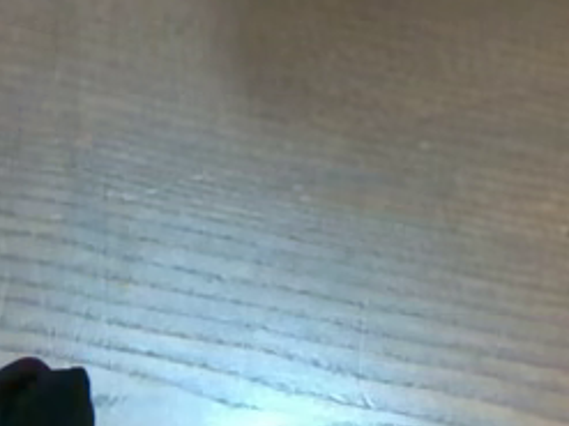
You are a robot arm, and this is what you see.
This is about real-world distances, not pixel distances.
The point at (8, 166) and the point at (560, 353) sit about 197 millimeters from each other.
Measured point to point, the point at (468, 261) and the point at (240, 21) are 112 millimeters apart.
distance from the point at (206, 318) to the point at (282, 183) is roughly 52 millimeters
The depth of the point at (468, 261) is 258 millimeters.
As far as I can tell, the point at (282, 183) is 255 millimeters from the camera.
The point at (240, 21) lies at roughly 246 millimeters from the camera.
The scene depth at the point at (8, 166) is 254 millimeters.
